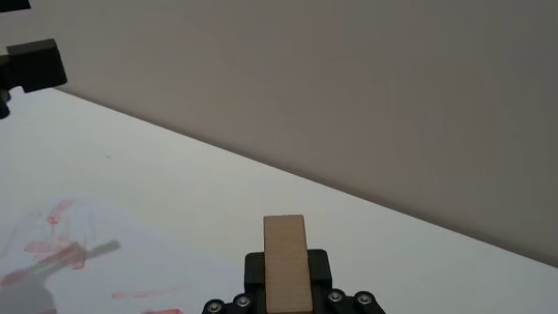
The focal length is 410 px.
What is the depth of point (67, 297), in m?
0.293
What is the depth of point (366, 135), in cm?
40.5
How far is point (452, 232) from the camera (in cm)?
38.1
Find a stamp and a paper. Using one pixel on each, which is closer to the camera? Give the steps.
Stamp: at (287, 273), depth ~ 15.3 cm
Paper: at (39, 293), depth ~ 29.4 cm
Compare the depths: 15.3 < 29.4
Closer: stamp
